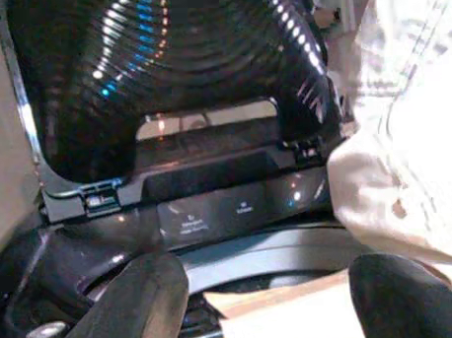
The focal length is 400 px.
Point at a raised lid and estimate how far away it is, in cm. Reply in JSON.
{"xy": [167, 72], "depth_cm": 51.1}
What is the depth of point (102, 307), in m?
0.074
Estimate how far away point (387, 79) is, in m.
0.271
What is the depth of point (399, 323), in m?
0.077
